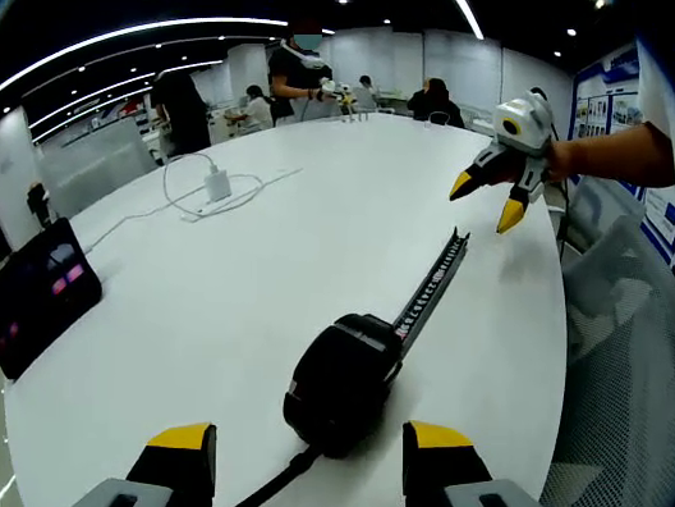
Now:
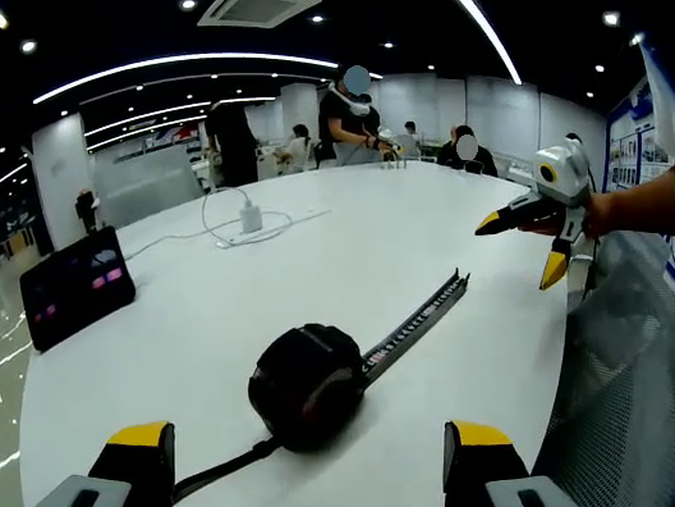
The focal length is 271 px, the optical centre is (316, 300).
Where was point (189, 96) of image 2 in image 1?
[133, 69]
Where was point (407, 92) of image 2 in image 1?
[361, 47]
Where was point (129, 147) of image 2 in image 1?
[75, 131]
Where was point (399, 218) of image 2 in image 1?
[376, 173]
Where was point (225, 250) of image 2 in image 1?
[194, 223]
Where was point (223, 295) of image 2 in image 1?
[202, 277]
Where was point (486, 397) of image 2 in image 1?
[508, 365]
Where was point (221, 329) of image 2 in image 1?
[211, 321]
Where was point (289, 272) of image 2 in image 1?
[273, 241]
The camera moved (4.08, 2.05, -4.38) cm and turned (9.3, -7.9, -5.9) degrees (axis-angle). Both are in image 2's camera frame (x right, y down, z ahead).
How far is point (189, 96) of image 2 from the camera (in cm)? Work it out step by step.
Match in image 1: (133, 69)
Lens distortion: too large to triangulate
Depth by eye ≈ 428.3 cm
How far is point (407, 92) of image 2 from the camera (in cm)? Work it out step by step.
Match in image 1: (361, 47)
Lens distortion: too large to triangulate
Depth by eye ≈ 475.6 cm
